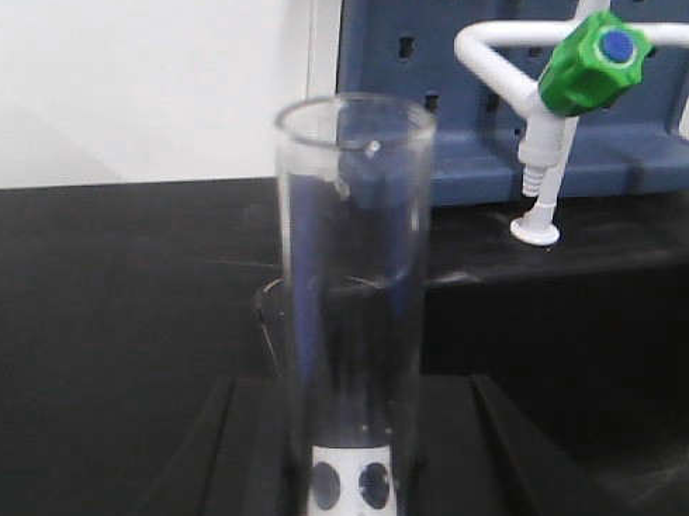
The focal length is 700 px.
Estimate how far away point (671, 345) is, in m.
0.668
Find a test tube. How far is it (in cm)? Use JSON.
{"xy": [356, 151], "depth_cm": 8.4}
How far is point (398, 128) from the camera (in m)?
0.087
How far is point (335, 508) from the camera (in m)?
0.100
